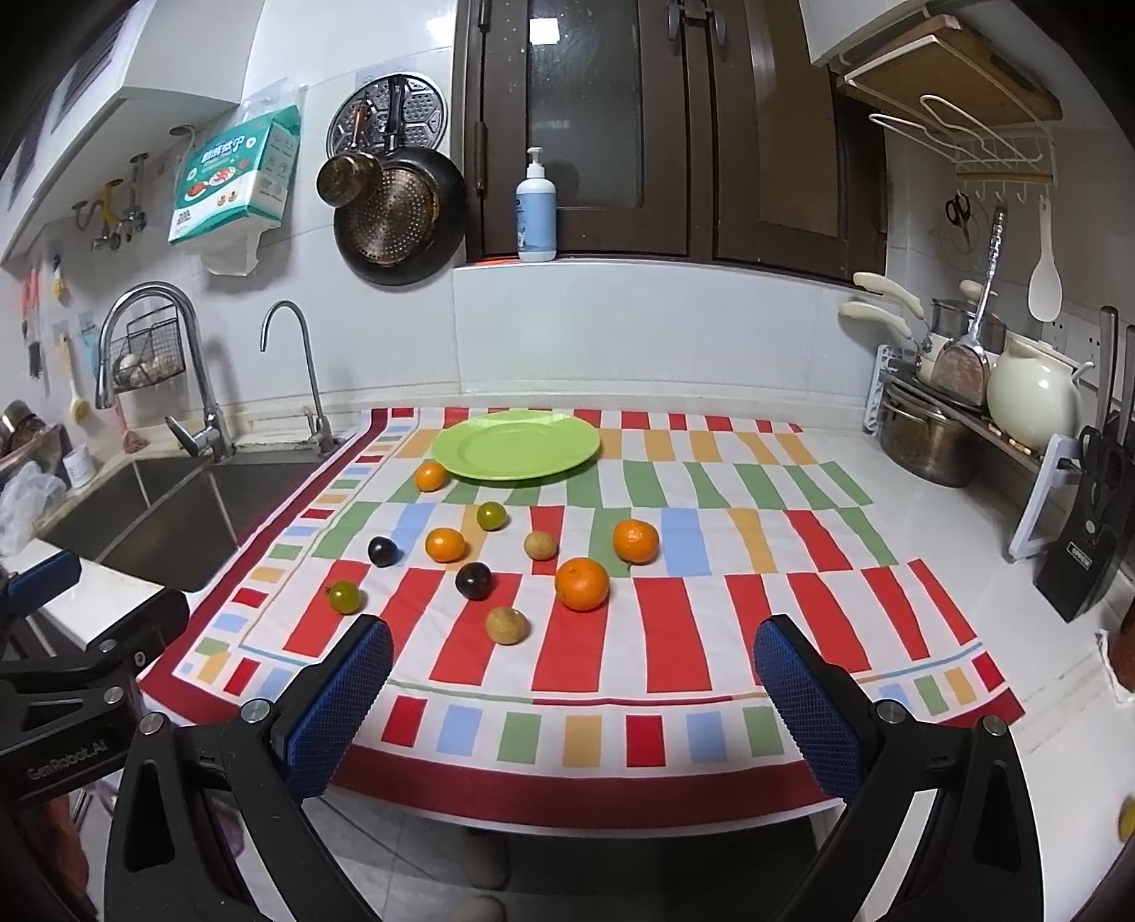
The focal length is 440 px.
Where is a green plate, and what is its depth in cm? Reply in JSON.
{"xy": [516, 445], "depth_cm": 58.5}
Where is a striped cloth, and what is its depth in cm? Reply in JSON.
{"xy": [667, 639], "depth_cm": 29.8}
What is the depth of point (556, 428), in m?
0.62
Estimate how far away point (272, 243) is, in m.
0.54
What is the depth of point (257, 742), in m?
0.05
